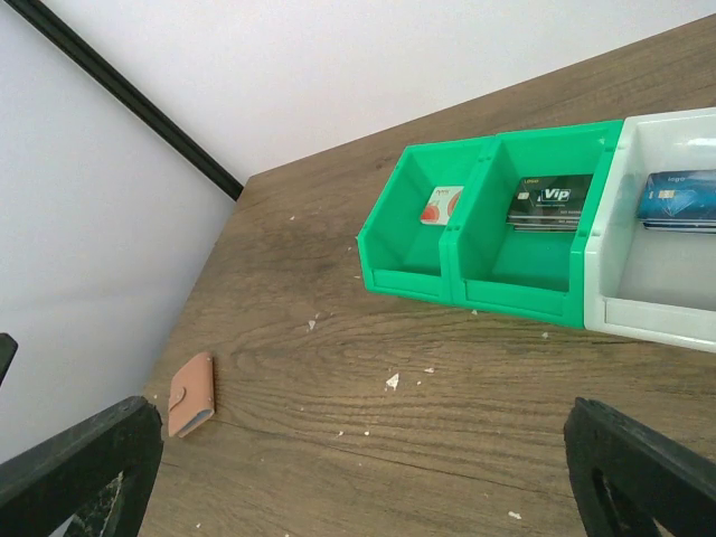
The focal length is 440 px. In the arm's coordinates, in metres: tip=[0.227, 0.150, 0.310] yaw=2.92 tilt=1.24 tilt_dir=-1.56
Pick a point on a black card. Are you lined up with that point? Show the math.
Black card: pixel (548, 200)
Going straight down, the gripper lands: below the picture
Offset right in the picture ~ 0.052 m
Offset up in the picture ~ 0.310 m
Picture right, in the arm's axes = (cos(yaw), sin(yaw)) = (cos(2.92), sin(2.92)) = (-0.976, 0.220)
Picture up, in the arm's axes = (-sin(yaw), cos(yaw)) = (-0.220, -0.976)
Move = offset right * picture right + offset up * picture up = 0.052 * (-0.976, 0.220) + 0.310 * (-0.220, -0.976) = (-0.119, -0.291) m
Target = tip + move = (0.227, 0.150) + (-0.119, -0.291) = (0.108, -0.141) m
Distance to move = sqrt((-0.119)**2 + (-0.291)**2) = 0.314 m
Lined up (within 0.02 m)? 0.314 >= 0.02, so no
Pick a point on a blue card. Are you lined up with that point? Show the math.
Blue card: pixel (678, 198)
Going straight down, the gripper lands: below the picture
Offset right in the picture ~ 0.142 m
Offset up in the picture ~ 0.247 m
Picture right, in the arm's axes = (cos(yaw), sin(yaw)) = (cos(2.92), sin(2.92)) = (-0.976, 0.220)
Picture up, in the arm's axes = (-sin(yaw), cos(yaw)) = (-0.220, -0.976)
Move = offset right * picture right + offset up * picture up = 0.142 * (-0.976, 0.220) + 0.247 * (-0.220, -0.976) = (-0.193, -0.210) m
Target = tip + move = (0.227, 0.150) + (-0.193, -0.210) = (0.034, -0.060) m
Distance to move = sqrt((-0.193)**2 + (-0.210)**2) = 0.285 m
Lined up (within 0.02 m)? 0.285 >= 0.02, so no
